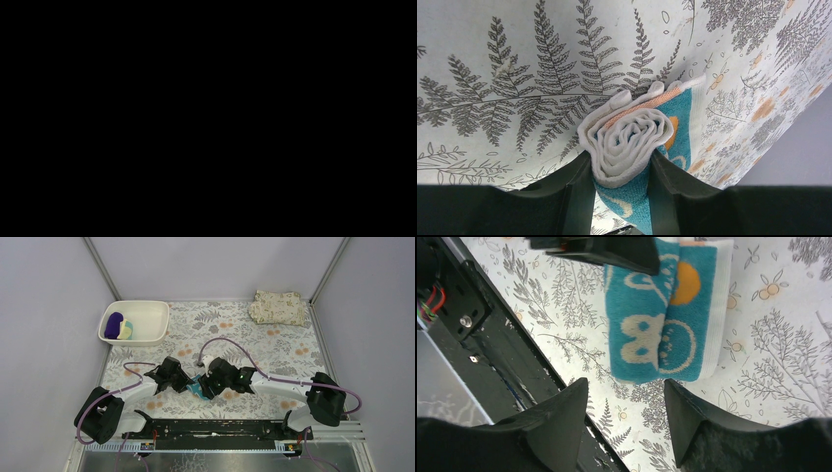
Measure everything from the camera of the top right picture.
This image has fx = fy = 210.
The scene depth at the spot at pixel (634, 209) is 13.0 cm.
The scene depth at the spot at pixel (763, 154) is 63.9 cm.
The scene depth at the rolled teal towel at pixel (627, 136) is 12.6 cm.
The scene depth at the spot at pixel (695, 190) is 7.0 cm.
The scene depth at the spot at pixel (753, 10) is 16.4 cm.
The scene depth at the spot at pixel (605, 56) is 11.2 cm.
